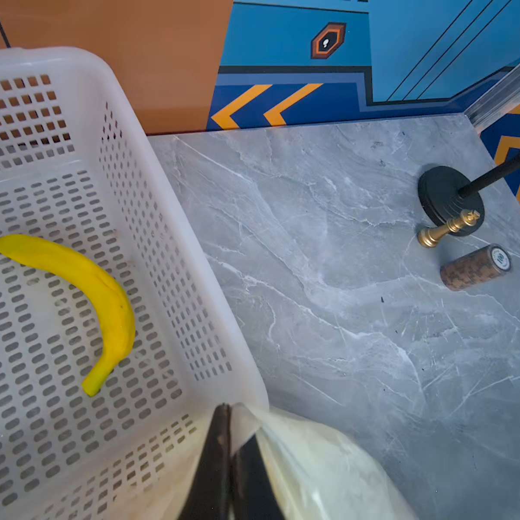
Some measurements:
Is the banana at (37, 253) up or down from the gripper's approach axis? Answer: down
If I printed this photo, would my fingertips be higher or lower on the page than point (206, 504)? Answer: higher
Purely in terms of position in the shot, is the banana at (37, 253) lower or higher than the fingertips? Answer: higher
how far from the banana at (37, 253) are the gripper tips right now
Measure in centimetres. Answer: about 25.0 centimetres
